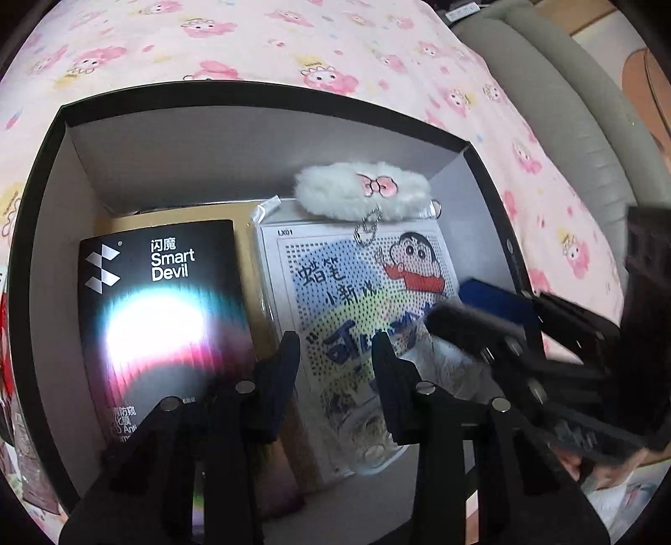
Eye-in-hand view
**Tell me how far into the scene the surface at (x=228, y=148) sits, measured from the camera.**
~5.3 in

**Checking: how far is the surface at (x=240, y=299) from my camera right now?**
~5.3 in

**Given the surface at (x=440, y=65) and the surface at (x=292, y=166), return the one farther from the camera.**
The surface at (x=440, y=65)

